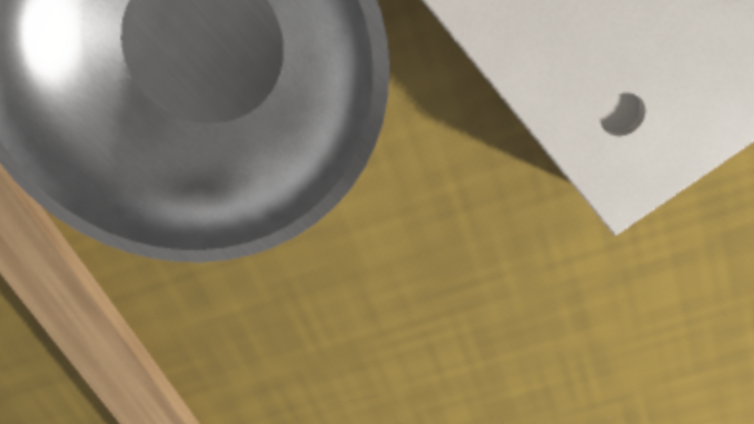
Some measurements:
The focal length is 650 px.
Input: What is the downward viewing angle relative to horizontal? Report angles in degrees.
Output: 63°
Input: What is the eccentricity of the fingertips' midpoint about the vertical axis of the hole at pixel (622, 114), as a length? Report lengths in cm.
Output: 8.7 centimetres
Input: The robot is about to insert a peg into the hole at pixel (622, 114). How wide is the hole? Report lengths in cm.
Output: 1.1 centimetres
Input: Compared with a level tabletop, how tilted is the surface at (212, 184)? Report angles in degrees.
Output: 42°
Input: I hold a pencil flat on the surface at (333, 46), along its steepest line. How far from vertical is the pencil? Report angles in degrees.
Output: 50°
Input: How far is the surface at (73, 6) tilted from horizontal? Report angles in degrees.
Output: 36°
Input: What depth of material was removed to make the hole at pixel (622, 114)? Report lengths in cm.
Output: 0.4 centimetres
